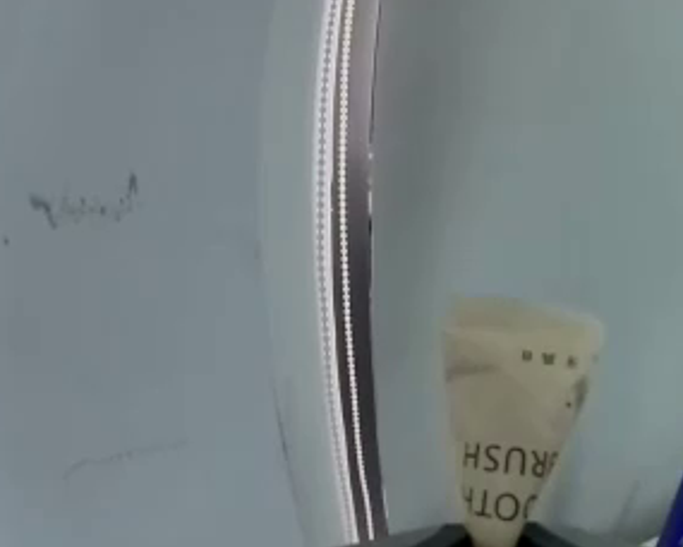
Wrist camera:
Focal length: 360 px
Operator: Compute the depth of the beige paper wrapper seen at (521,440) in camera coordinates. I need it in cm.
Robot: 8.1 centimetres
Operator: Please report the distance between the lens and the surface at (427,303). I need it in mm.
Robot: 252 millimetres
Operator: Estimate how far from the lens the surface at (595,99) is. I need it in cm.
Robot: 22.9 centimetres
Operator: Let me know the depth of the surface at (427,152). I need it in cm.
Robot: 24.2 centimetres
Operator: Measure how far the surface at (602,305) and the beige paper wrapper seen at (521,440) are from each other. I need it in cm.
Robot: 23.1 centimetres
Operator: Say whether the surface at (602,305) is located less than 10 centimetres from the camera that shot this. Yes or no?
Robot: No
